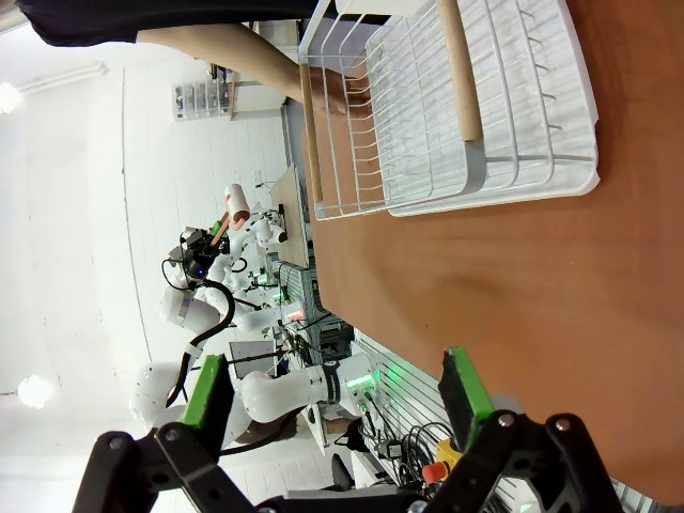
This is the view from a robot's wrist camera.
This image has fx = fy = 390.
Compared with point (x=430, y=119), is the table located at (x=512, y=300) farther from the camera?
No
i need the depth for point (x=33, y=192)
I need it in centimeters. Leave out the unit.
313.6
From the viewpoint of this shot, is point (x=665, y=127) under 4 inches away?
No
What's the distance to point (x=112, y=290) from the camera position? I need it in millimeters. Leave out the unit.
3507
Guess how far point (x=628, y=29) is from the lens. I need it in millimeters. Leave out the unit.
202
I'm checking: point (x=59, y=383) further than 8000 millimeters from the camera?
No
